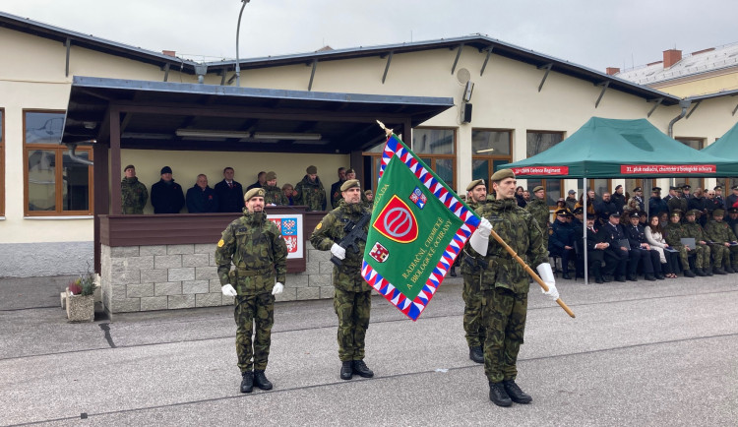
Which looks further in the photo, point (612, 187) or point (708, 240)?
point (612, 187)

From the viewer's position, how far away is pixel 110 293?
391 inches

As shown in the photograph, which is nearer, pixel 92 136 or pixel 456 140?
pixel 92 136

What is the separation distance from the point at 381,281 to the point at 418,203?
760 mm

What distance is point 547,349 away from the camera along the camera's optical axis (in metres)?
7.41

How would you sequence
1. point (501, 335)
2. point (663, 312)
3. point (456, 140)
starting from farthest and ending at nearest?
point (456, 140) → point (663, 312) → point (501, 335)

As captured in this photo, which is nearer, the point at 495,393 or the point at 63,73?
the point at 495,393

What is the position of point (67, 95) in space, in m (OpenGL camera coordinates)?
(-6.91, 2.69, -14.94)

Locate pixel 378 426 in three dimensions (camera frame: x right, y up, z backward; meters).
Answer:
(0.07, -1.61, -4.94)

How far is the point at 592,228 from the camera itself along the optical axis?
13.8 meters

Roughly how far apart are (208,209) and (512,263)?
9275mm

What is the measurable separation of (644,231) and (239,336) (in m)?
11.1

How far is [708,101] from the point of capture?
75.1ft

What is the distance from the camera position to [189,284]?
10.3 metres

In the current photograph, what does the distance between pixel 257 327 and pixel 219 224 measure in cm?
476

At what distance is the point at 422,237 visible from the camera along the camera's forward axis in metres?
5.62

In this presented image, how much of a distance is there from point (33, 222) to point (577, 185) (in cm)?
1543

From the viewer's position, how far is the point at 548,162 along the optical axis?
46.1 ft

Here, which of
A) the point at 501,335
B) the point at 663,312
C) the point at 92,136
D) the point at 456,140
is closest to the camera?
the point at 501,335

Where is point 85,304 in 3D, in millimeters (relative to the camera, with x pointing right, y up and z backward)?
(-4181, -1341, -9602)

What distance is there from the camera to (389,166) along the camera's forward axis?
5793 millimetres

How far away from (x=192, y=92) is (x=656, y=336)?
24.5 ft

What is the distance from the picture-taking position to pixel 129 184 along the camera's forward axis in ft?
44.1
